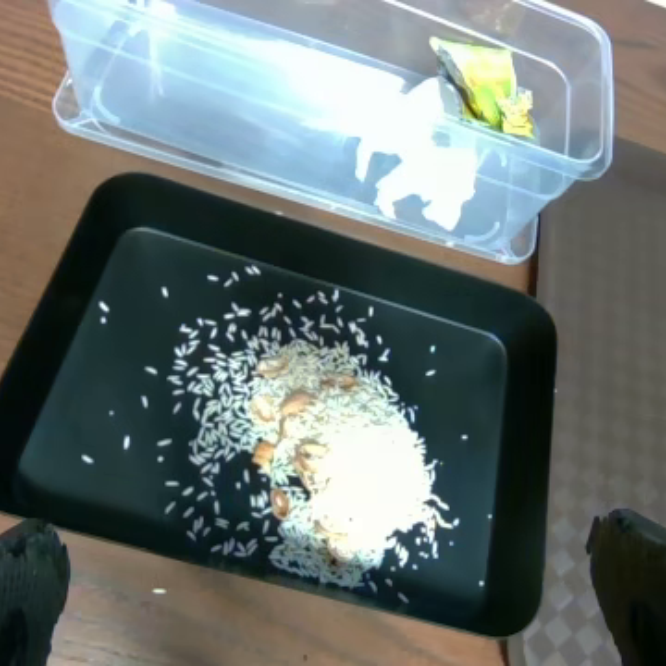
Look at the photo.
**Question:** Along whichever side is longest, how long is the black tray, in cm?
**Answer:** ~27.5 cm.

**Question:** Does the black tray fit in 30 cm of space side to side?
**Answer:** Yes.

**Question:** Depth estimate for the black tray, please. I need it in cm.
**Answer:** ~35.9 cm.

